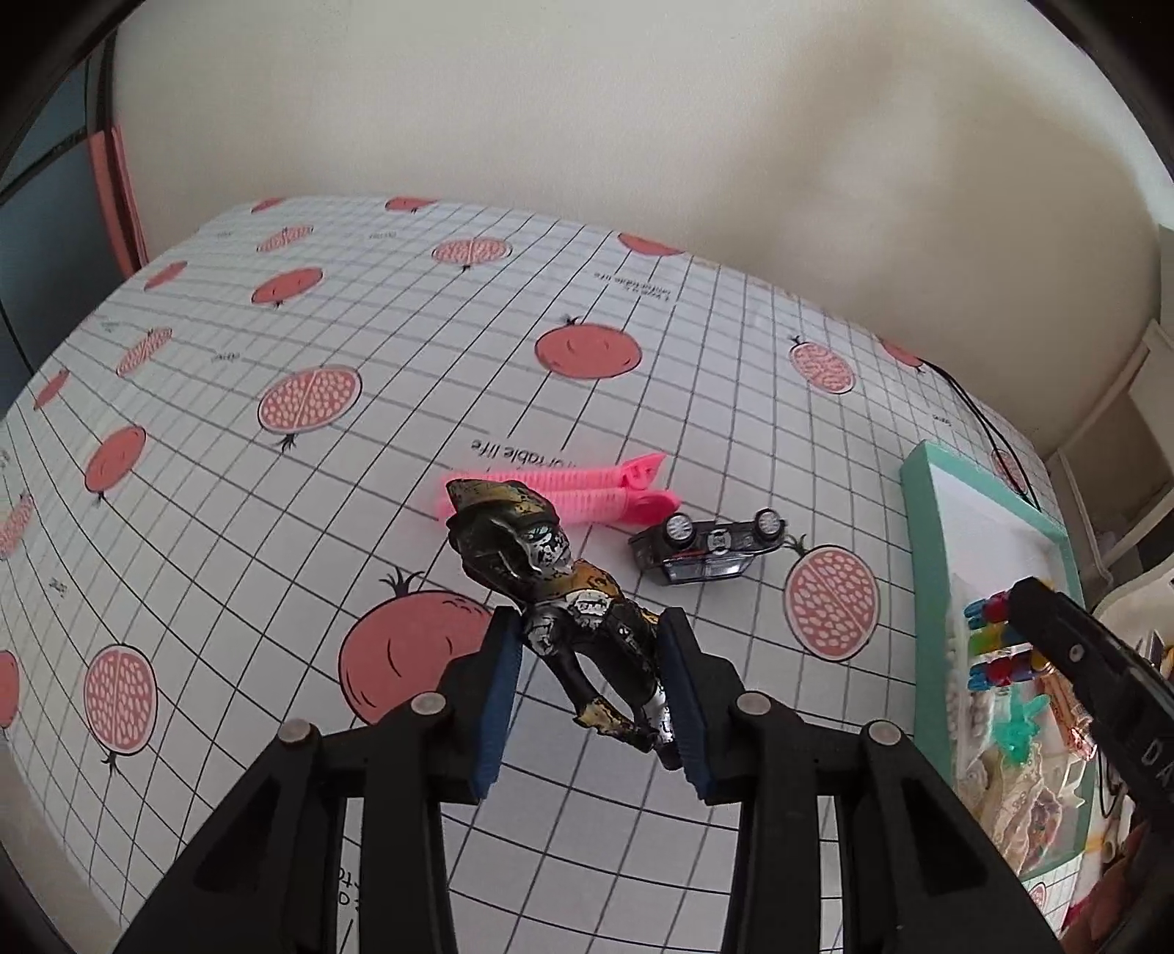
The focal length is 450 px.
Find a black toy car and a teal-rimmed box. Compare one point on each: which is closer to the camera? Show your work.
Black toy car: pixel (687, 551), depth ≈ 17.9 cm
Teal-rimmed box: pixel (923, 508), depth ≈ 23.2 cm
Compare the depths: 17.9 < 23.2
Closer to the camera: black toy car
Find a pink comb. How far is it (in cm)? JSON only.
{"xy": [637, 472], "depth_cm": 20.5}
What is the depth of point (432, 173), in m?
0.444
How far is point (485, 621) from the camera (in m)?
0.181
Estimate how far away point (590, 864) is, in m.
0.131
